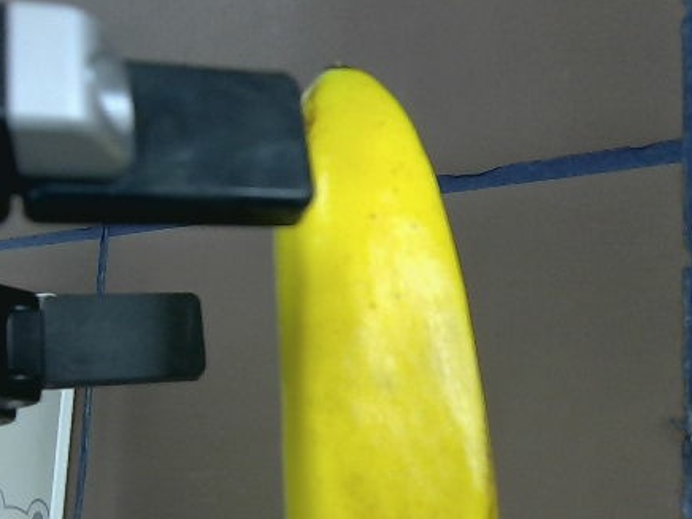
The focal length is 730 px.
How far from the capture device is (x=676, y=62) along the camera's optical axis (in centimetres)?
31.4

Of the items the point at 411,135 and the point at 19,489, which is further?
the point at 19,489

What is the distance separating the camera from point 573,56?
342 mm

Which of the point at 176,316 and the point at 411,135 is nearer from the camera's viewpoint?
the point at 411,135

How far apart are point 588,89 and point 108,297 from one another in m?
0.24

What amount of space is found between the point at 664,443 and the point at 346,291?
0.23 meters

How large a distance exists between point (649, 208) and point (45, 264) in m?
0.46

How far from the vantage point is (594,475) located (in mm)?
304

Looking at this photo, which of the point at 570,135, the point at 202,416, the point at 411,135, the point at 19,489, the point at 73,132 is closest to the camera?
the point at 73,132

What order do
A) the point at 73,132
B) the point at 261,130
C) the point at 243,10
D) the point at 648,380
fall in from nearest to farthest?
the point at 73,132 < the point at 261,130 < the point at 648,380 < the point at 243,10

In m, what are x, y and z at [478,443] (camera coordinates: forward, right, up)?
(0.109, 0.020, -0.027)

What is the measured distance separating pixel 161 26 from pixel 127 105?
1.600 ft

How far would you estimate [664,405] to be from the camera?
29.3cm

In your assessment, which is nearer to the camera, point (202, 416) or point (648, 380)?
point (648, 380)

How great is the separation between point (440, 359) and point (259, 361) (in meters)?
0.33

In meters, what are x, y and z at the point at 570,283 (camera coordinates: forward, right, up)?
(0.324, 0.098, -0.011)

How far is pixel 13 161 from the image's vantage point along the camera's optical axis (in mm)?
82

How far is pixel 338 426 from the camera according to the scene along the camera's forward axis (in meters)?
0.11

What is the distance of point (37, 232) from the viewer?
0.60m

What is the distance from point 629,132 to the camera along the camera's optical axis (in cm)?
32.1

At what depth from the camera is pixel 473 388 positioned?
4.37 inches

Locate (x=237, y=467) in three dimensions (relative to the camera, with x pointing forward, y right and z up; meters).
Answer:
(0.424, -0.064, -0.122)

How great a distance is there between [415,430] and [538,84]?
0.28m
